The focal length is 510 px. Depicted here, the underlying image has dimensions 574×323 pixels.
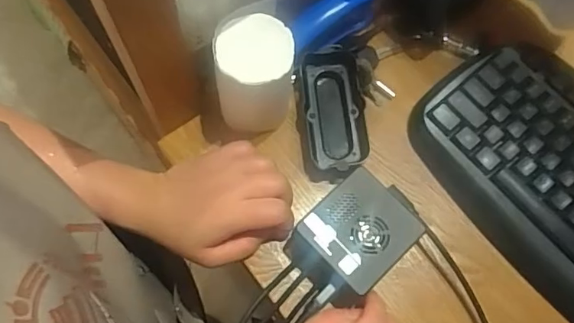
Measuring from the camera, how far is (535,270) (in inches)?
16.85

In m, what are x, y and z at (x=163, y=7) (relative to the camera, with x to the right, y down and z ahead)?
(-0.079, -0.098, 0.323)

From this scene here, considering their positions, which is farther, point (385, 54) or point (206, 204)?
point (385, 54)

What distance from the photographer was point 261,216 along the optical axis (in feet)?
1.317

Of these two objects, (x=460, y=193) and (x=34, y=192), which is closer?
(x=34, y=192)

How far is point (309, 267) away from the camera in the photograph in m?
0.418

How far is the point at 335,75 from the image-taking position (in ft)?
1.537

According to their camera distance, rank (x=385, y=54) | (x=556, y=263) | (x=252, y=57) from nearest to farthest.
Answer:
(x=252, y=57) < (x=556, y=263) < (x=385, y=54)

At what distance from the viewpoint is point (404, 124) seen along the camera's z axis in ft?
1.545

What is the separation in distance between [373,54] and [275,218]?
0.191 meters

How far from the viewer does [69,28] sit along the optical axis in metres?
0.699

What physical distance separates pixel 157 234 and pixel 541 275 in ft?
1.036

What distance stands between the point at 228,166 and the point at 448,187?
7.67 inches

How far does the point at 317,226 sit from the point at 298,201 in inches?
2.27

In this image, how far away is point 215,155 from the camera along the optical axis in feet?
1.392

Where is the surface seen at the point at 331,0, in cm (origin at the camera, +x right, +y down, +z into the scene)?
(3.9, -14.4, 45.4)

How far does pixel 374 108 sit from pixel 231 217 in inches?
6.65

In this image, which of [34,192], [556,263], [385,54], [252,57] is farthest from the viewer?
[385,54]

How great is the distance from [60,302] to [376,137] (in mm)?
294

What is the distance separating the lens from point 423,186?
1.490ft

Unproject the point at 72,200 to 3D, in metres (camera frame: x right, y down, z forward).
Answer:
(-0.141, 0.026, 0.336)

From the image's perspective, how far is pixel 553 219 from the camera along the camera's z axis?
0.431 metres
